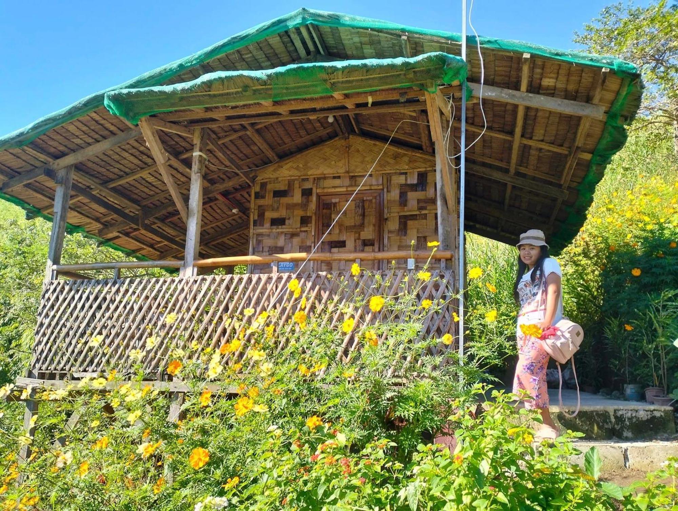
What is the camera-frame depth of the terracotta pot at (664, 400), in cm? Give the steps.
Edge pixels: (653, 401), (673, 401)
Real size across the line of sight ~ 18.6 cm
Size in the image = 673 - 653 = 20 px
Focal length ~ 530 px
Distance = focal length * real size / size in the image = 530 * 18.6 / 20 = 492.9 cm
